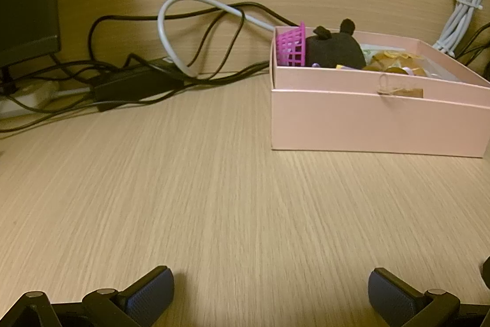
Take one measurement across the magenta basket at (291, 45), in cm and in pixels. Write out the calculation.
Actual size ≈ 3.1 cm
Edges: (275, 44), (305, 44)
Size in pixels = 305 - 275 = 30 px
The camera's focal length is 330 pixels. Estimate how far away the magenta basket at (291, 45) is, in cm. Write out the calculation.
Distance from the camera = focal length * actual size / size in pixels = 330 * 3.1 / 30 = 34.1 cm
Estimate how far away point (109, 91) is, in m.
0.342
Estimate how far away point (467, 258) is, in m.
0.180
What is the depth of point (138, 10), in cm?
36.3
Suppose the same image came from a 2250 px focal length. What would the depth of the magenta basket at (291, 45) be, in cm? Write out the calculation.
Distance from the camera = focal length * actual size / size in pixels = 2250 * 3.1 / 30 = 232.5 cm
